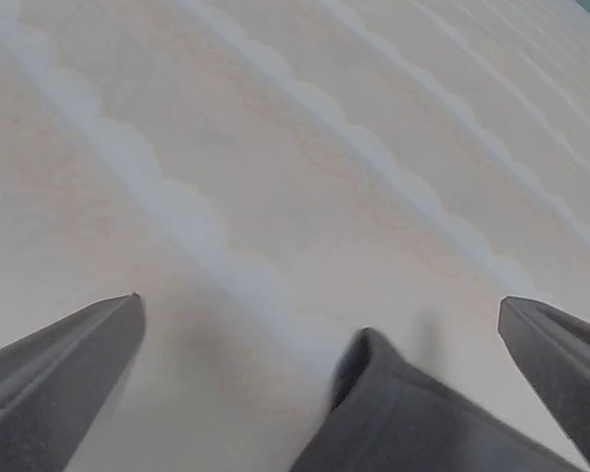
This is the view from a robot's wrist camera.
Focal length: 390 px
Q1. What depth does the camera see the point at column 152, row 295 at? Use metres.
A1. ~0.108 metres.

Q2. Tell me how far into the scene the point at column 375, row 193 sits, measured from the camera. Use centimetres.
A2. ~15.3 centimetres.

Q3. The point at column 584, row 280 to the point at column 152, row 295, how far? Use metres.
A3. ~0.212 metres.

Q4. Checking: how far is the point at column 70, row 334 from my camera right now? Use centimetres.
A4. ~7.7 centimetres.

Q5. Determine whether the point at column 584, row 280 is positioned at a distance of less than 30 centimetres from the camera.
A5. Yes.

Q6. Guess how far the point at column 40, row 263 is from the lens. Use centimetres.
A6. ~9.7 centimetres.

